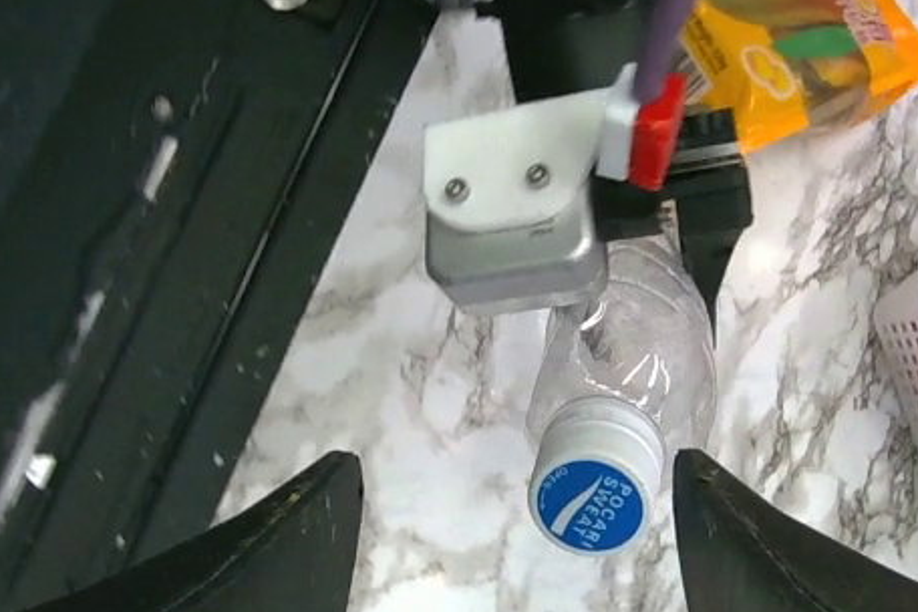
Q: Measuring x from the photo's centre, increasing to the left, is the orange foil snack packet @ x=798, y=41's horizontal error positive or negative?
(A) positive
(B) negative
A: (B)
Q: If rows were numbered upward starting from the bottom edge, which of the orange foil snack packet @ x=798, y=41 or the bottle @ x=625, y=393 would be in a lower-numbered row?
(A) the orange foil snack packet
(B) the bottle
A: (B)
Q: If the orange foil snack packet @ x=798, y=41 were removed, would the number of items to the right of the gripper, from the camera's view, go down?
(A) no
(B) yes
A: (B)
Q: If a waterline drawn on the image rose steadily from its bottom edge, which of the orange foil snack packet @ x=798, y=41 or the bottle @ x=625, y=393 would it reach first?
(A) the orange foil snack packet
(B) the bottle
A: (B)
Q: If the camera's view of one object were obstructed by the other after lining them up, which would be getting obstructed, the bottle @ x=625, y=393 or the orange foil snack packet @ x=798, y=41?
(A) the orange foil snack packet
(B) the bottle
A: (A)
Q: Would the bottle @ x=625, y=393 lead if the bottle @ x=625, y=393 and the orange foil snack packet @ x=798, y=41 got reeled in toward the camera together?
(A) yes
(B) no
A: (A)
